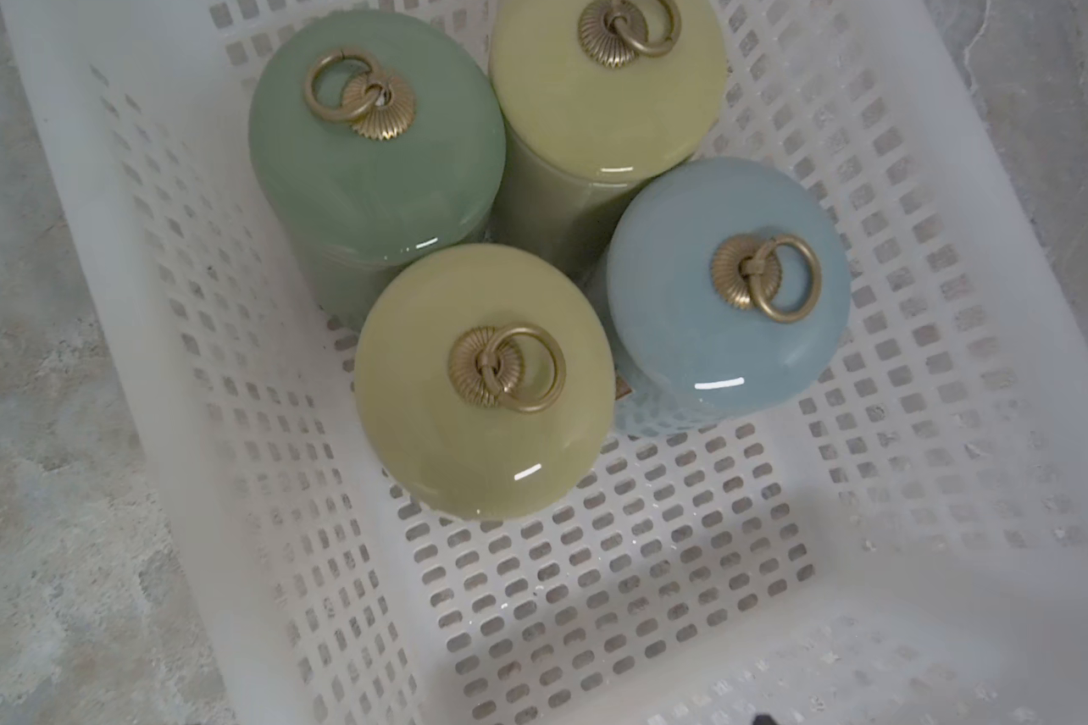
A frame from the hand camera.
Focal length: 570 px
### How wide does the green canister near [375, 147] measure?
7.5 centimetres

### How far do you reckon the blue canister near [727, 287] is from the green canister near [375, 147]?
11.3 centimetres

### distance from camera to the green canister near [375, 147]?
16.9 centimetres

